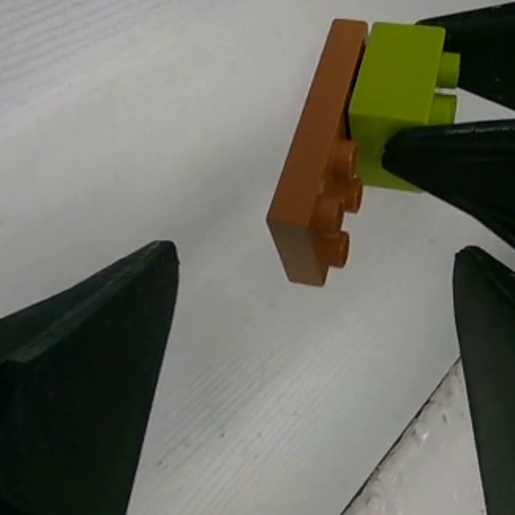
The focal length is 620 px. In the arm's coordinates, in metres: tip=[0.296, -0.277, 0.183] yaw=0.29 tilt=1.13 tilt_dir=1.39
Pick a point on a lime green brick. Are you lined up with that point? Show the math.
Lime green brick: pixel (405, 65)
Where the gripper would land if lowered straight down: (310, 256)
Gap right in the image ~ 0.016 m
Gap up in the image ~ 0.046 m
Image right, in the arm's axes = (cos(yaw), sin(yaw)) = (cos(0.29), sin(0.29)) = (0.958, 0.286)
Image up, in the arm's axes = (-sin(yaw), cos(yaw)) = (-0.286, 0.958)
Move = gap right * image right + gap up * image up = 0.016 * (0.958, 0.286) + 0.046 * (-0.286, 0.958) = (0.002, 0.049) m
Goal = tip + move = (0.296, -0.277) + (0.002, 0.049) = (0.298, -0.228) m
Distance to move = sqrt(0.002**2 + 0.049**2) = 0.049 m
Lined up (within 0.02 m)? 0.049 >= 0.02, so no
